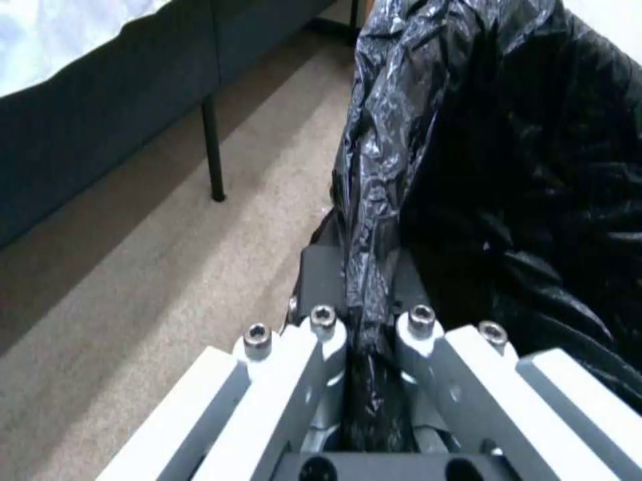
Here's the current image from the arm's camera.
[request] between the spot at 225,385 and the crinkled black bag at 501,167 which is further from camera
[reply] crinkled black bag at 501,167
[request] How much greater is the camera distance to the spot at 207,182 than to the spot at 474,385? (in cm)
[reply] 67.9
[request] How much more distant than the spot at 252,439 is the spot at 361,256? (in cm)
[reply] 4.0
[request] depth from camera for the spot at 81,79
(in cm)
[reply] 34.8
